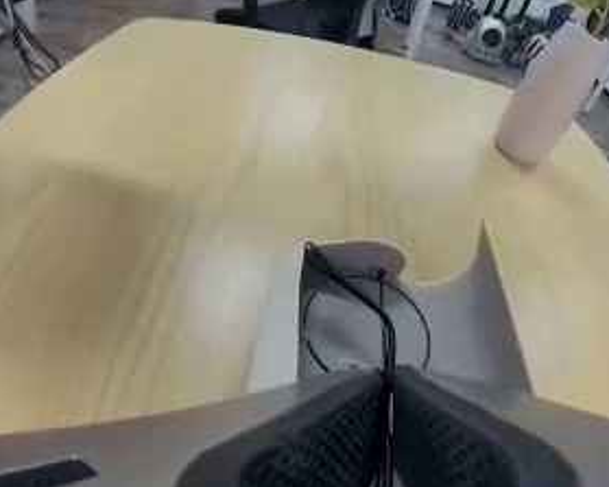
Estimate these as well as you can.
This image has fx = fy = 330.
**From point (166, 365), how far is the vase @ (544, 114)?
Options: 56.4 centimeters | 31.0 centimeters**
31.0 centimeters

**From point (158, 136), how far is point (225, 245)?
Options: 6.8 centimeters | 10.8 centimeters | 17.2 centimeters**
10.8 centimeters

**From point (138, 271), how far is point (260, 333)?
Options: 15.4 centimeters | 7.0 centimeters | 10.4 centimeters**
7.0 centimeters

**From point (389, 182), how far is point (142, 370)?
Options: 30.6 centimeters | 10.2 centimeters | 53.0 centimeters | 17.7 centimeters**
17.7 centimeters

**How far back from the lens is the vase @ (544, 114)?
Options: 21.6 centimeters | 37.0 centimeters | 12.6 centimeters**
21.6 centimeters

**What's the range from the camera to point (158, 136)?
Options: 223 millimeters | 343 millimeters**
223 millimeters

